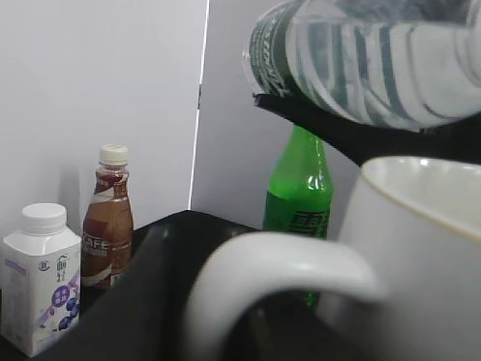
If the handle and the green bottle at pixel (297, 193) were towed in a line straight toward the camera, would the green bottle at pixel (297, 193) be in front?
no
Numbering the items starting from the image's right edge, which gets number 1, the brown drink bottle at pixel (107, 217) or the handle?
the handle
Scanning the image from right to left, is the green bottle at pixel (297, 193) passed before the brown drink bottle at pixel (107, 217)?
yes
